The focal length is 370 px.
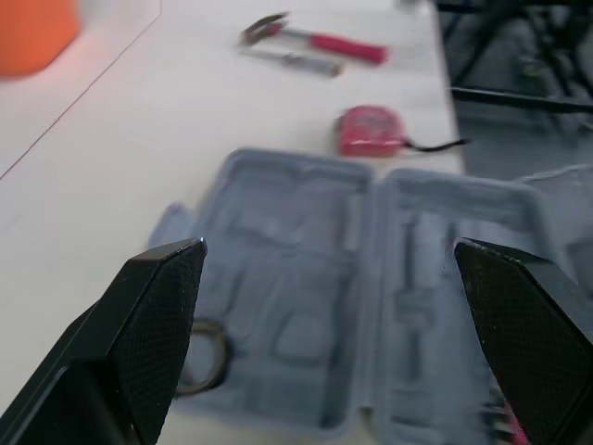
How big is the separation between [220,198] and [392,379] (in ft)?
0.563

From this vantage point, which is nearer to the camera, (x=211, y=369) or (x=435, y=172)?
(x=211, y=369)

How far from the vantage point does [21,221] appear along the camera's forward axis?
294 mm

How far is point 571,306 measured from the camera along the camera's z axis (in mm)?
62

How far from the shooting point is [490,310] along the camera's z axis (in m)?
0.083

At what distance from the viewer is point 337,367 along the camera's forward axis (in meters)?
0.203

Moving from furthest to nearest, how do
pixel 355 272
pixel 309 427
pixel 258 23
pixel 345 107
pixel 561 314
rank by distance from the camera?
pixel 258 23 > pixel 345 107 > pixel 355 272 > pixel 309 427 > pixel 561 314

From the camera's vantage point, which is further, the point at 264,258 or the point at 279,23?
the point at 279,23

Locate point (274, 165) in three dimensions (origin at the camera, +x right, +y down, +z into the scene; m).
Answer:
(-0.019, -0.047, 0.301)

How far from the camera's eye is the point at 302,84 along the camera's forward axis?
41.2 centimetres

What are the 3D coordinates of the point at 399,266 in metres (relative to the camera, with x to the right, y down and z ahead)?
(0.067, 0.029, 0.239)

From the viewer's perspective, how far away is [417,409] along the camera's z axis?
0.626 ft

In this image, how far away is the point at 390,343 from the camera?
0.689ft

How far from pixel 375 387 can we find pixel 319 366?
3.3 cm

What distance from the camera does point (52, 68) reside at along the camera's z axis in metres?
0.438

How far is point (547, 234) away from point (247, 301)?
0.707 feet

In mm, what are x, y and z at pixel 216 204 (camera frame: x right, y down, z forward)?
(-61, -14, 273)

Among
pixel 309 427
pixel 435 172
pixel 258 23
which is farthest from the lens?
pixel 258 23

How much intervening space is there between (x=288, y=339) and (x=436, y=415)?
0.089 metres

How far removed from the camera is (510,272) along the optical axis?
7.5cm

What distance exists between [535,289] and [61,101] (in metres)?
0.470

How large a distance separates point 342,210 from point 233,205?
8.2 cm

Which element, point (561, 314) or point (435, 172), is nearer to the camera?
point (561, 314)
